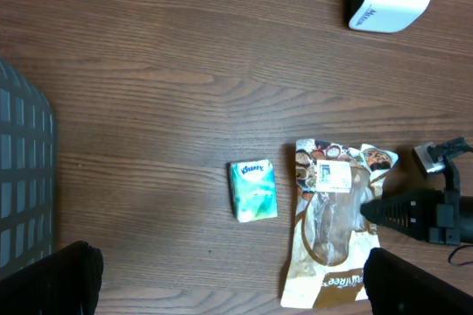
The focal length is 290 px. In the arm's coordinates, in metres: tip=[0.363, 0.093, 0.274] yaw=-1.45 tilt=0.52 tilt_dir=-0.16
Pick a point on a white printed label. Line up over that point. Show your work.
White printed label: at (335, 170)
Going straight down, the gripper lands at: (196, 193)
Gap right in the picture ≈ 0.185 m
Gap up in the picture ≈ 0.032 m
Picture right, in the arm's axes = (cos(yaw), sin(yaw)) = (cos(-1.45), sin(-1.45)) = (0.121, -0.993)
Picture up, in the arm's axes = (-sin(yaw), cos(yaw)) = (0.993, 0.121)
Move = gap right × picture right + gap up × picture up = 0.185 × (0.121, -0.993) + 0.032 × (0.993, 0.121) = (0.054, -0.180) m
Target = tip + move = (0.363, 0.093) + (0.054, -0.180) = (0.417, -0.087) m
Length of the move = √(0.054² + (-0.180)²) = 0.188 m
Lined up already (within 0.02 m)? 0.188 ≥ 0.02, so no
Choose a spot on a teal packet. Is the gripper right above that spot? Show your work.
Teal packet: at (252, 174)
Going straight down, the gripper lands at: (196, 193)
Gap right in the picture ≈ 0.069 m
Gap up in the picture ≈ 0.026 m
Picture right, in the arm's axes = (cos(yaw), sin(yaw)) = (cos(-1.45), sin(-1.45)) = (0.121, -0.993)
Picture up, in the arm's axes = (-sin(yaw), cos(yaw)) = (0.993, 0.121)
Move = gap right × picture right + gap up × picture up = 0.069 × (0.121, -0.993) + 0.026 × (0.993, 0.121) = (0.034, -0.065) m
Target = tip + move = (0.363, 0.093) + (0.034, -0.065) = (0.397, 0.028) m
Length of the move = √(0.034² + (-0.065)²) = 0.073 m
Lined up (within 0.02 m)? 0.073 ≥ 0.02, so no
